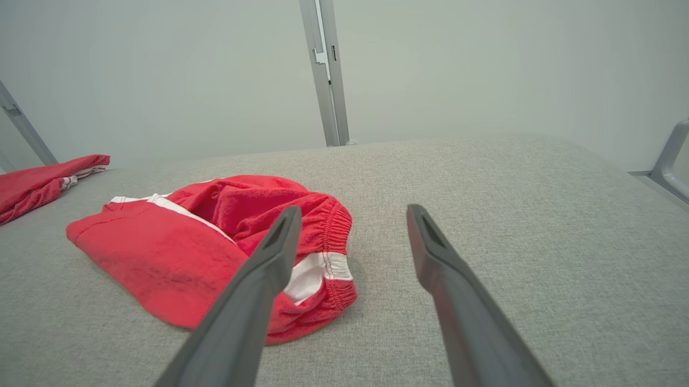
* **depth at the spot at pixel x=341, y=40:** 26 in
* **nearest pick (the spot at pixel x=153, y=100, the spot at pixel x=395, y=39):** the spot at pixel x=395, y=39
* **3D distance between the spot at pixel x=434, y=86 and the spot at pixel x=136, y=365:** 30 in
